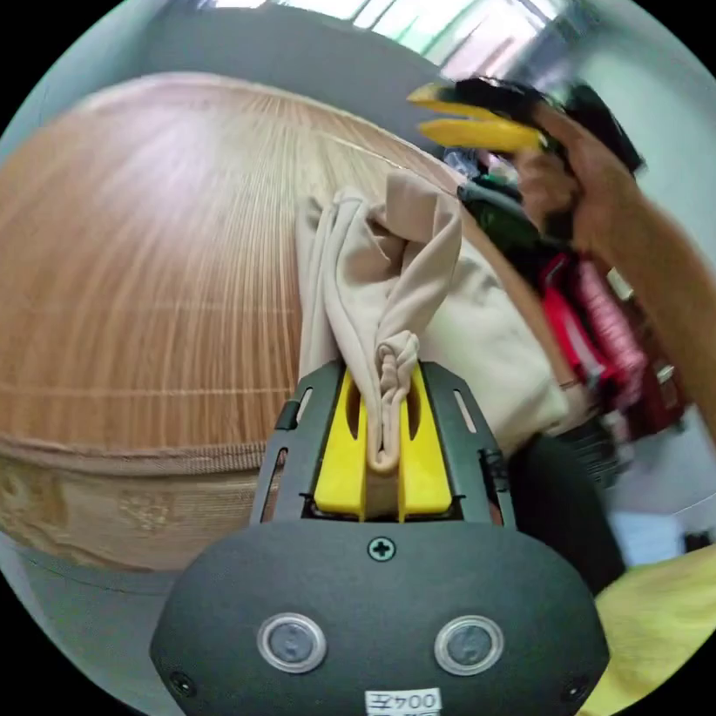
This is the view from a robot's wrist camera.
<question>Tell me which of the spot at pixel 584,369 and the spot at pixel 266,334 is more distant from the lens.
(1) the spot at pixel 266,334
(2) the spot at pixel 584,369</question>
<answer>2</answer>
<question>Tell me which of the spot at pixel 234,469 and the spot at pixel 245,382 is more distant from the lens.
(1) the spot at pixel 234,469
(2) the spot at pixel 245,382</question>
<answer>2</answer>
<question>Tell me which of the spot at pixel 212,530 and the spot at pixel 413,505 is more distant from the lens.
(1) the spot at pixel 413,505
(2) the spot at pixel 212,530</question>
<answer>2</answer>
